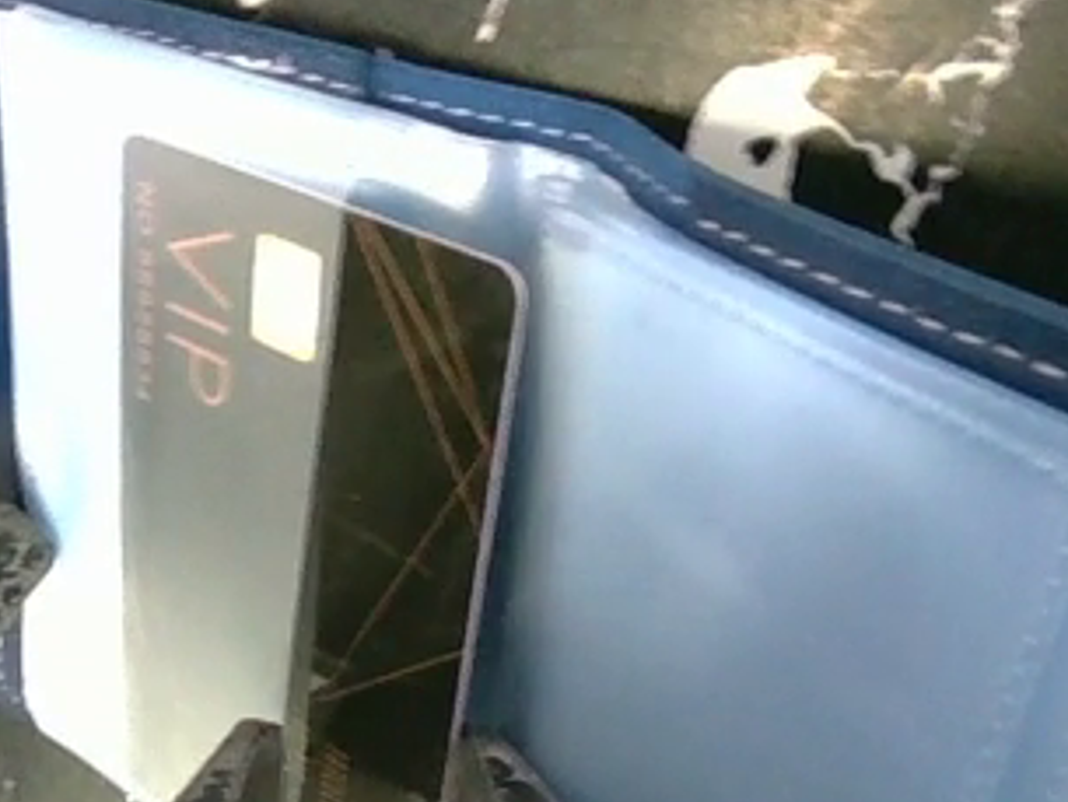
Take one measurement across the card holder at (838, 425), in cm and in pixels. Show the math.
Actual span: about 5.4 cm
Edges: (538, 766), (769, 205)
Span in the image = sqrt((769 - 538)^2 + (766 - 205)^2) = 607 px
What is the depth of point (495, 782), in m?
0.124
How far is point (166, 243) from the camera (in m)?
0.143
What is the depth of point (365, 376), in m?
0.128
